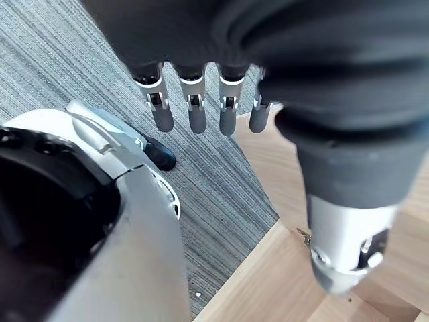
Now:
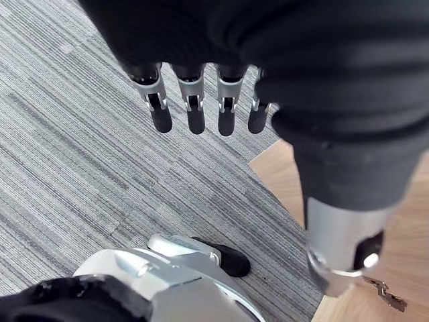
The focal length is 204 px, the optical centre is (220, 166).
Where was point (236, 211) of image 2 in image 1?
[207, 163]
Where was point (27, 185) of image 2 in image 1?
out of view
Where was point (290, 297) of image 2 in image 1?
[239, 234]
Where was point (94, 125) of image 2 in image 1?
[56, 43]
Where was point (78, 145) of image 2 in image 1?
[37, 67]
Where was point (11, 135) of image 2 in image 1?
out of view
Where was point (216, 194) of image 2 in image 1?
[191, 145]
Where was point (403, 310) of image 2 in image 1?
hidden
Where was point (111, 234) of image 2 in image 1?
hidden
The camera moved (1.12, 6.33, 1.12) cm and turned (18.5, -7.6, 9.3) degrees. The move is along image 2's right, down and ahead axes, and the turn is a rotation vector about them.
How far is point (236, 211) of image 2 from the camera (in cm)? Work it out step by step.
In image 1: (207, 163)
Lens distortion: small
Corrected for the turn = (207, 163) rotated by (-18.5, 7.6, -9.3) degrees = (239, 231)
Parallax in y = 231 − 211 = 20 px
Pixels from centre = 231 − 166 = 65 px
Depth = (focal length × move down − pixels from centre × move ahead) ÷ parallax = (204 × 6.33 − 65 × 1.12) ÷ 20 = (1291.32 − 72.8) ÷ 20 = 1218.52 ÷ 20 = 60.9 cm
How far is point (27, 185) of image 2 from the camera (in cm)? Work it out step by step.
In image 1: out of view, so can't triangulate
Estimated depth ≈ 52.2 cm
